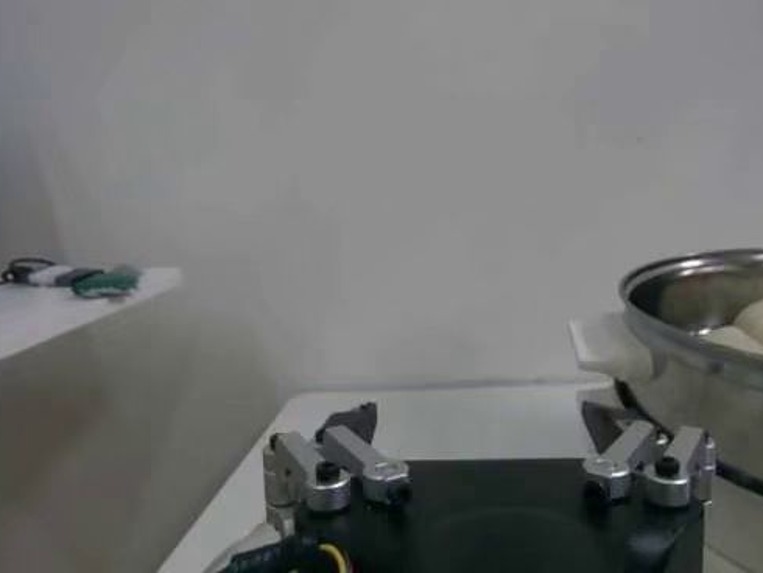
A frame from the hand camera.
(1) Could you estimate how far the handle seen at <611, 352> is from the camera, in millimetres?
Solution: 323 mm
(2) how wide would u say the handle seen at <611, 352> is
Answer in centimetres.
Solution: 4.2 cm
